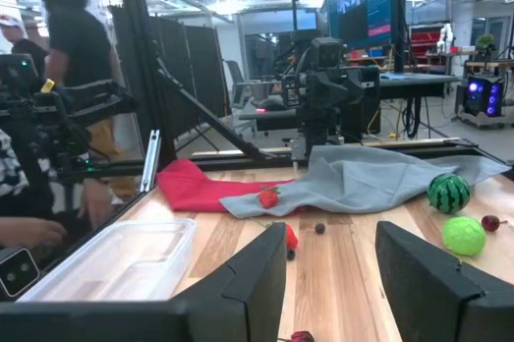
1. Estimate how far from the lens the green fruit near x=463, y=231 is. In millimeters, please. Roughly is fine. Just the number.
385
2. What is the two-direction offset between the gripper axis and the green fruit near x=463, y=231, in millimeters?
184 right, 139 down
